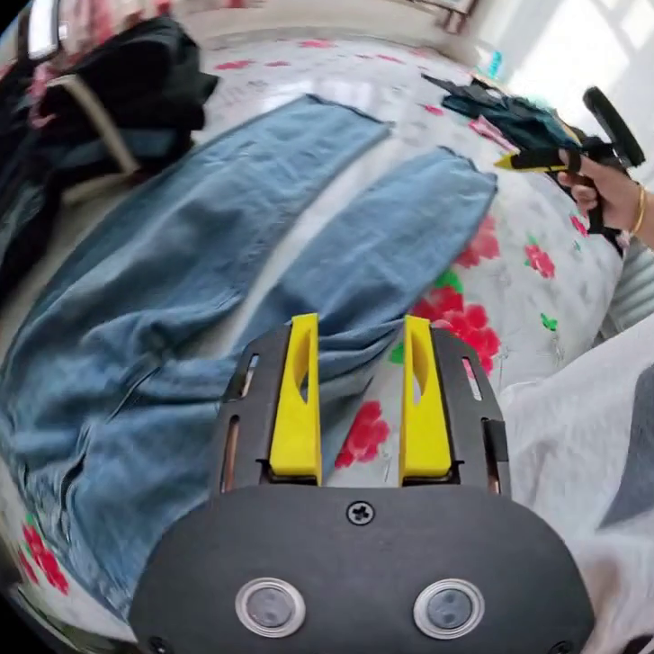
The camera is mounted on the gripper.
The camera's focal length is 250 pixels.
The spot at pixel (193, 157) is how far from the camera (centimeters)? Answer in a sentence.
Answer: The scene depth at the spot at pixel (193, 157) is 50.0 cm.
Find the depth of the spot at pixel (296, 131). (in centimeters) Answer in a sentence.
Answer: Relative to the camera, the spot at pixel (296, 131) sits at a depth of 54.8 cm.
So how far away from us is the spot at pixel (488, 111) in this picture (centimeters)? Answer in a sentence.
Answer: Along the camera's viewing axis, the spot at pixel (488, 111) is 68.9 cm out.
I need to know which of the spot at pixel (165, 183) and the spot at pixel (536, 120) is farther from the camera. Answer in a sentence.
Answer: When the spot at pixel (165, 183) and the spot at pixel (536, 120) are compared by camera distance, the farther is the spot at pixel (536, 120).
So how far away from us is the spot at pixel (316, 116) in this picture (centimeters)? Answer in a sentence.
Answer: The z-distance from the camera to the spot at pixel (316, 116) is 58.9 cm.
